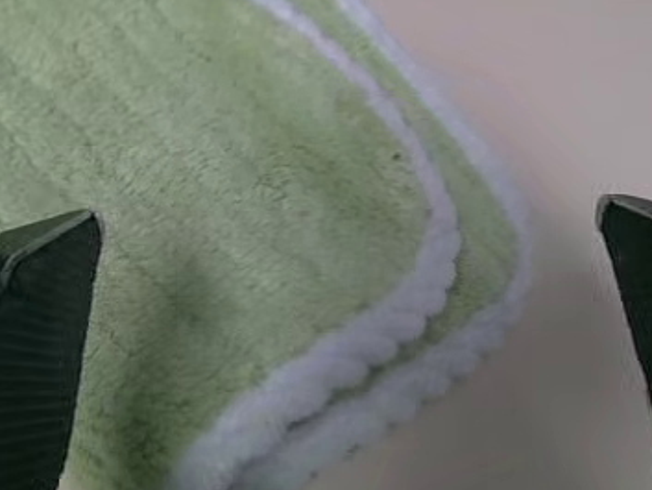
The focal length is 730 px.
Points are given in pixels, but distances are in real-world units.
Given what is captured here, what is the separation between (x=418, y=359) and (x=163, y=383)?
0.046m

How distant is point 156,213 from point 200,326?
23mm

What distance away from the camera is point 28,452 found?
0.243 feet

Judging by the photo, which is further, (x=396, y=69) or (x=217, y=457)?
(x=396, y=69)

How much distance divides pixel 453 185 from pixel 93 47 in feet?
0.266

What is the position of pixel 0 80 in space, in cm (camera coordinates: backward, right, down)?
(-14.0, -6.5, -3.3)

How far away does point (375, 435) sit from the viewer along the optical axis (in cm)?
13.2

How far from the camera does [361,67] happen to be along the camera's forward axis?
0.161 metres

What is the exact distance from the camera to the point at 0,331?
6.7 centimetres

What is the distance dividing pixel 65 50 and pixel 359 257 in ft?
0.241

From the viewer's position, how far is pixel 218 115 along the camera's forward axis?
146mm

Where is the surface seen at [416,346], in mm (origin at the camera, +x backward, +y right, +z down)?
(-138, 17, 18)

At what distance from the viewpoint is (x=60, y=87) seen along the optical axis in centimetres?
14.2

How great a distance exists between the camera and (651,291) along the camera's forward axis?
0.092 meters

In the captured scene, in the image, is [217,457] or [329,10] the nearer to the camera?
[217,457]

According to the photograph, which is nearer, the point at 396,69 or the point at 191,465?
the point at 191,465

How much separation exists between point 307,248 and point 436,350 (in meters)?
0.030

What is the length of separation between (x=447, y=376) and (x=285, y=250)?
0.038m

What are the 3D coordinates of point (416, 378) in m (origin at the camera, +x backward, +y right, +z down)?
(-0.136, 0.016, 0.024)

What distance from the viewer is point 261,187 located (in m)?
0.140

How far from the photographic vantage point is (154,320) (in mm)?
128
